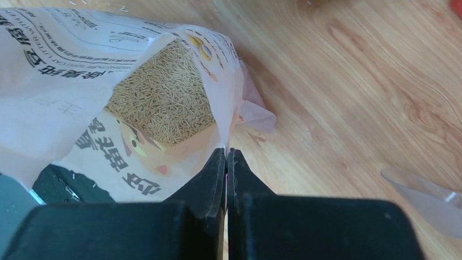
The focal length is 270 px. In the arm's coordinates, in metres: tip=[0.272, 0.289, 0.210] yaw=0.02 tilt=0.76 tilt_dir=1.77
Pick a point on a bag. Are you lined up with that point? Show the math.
Bag: pixel (51, 56)
Spot straight below the gripper: (248, 117)
Error right in the image ≈ -0.085 m
Error up in the image ≈ 0.056 m
Image right, in the arm's axes = (cos(yaw), sin(yaw)) = (cos(0.02), sin(0.02)) = (1.000, 0.020)
Image up, in the arm's axes = (-sin(yaw), cos(yaw)) = (-0.020, 1.000)
Move = error right * image right + error up * image up = -0.085 * (1.000, 0.020) + 0.056 * (-0.020, 1.000) = (-0.086, 0.054) m
New position = tip + move = (0.272, 0.289) + (-0.086, 0.054) = (0.186, 0.343) m
Distance to move = sqrt((-0.086)^2 + 0.054^2) = 0.102 m
Lined up (within 0.02 m)? 0.102 >= 0.02, so no
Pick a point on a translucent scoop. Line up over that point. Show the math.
Translucent scoop: pixel (454, 211)
Spot straight below the gripper: (248, 117)
Error right in the image ≈ 0.245 m
Error up in the image ≈ -0.108 m
Image right, in the arm's axes = (cos(yaw), sin(yaw)) = (cos(0.02), sin(0.02)) = (1.000, 0.020)
Image up, in the arm's axes = (-sin(yaw), cos(yaw)) = (-0.020, 1.000)
Move = error right * image right + error up * image up = 0.245 * (1.000, 0.020) + (-0.108) * (-0.020, 1.000) = (0.247, -0.103) m
New position = tip + move = (0.272, 0.289) + (0.247, -0.103) = (0.519, 0.186) m
Distance to move = sqrt(0.247^2 + (-0.103)^2) = 0.268 m
Lined up before the move (within 0.02 m)? 0.268 >= 0.02, so no
